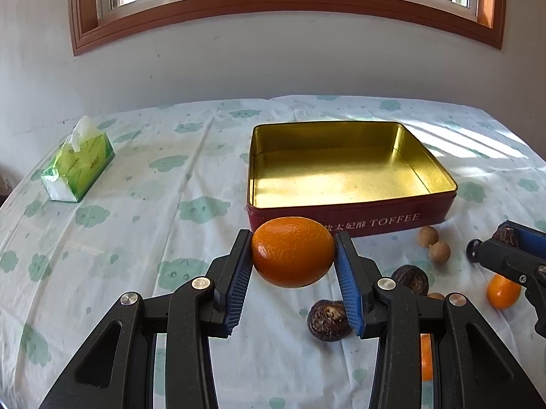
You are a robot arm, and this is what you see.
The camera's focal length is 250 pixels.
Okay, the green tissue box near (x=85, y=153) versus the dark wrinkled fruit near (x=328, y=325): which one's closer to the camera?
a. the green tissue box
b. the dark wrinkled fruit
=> b
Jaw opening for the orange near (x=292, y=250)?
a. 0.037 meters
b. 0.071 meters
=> a
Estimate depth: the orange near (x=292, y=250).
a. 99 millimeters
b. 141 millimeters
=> a
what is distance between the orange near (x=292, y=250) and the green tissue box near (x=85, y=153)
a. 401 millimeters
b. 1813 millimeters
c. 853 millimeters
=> a
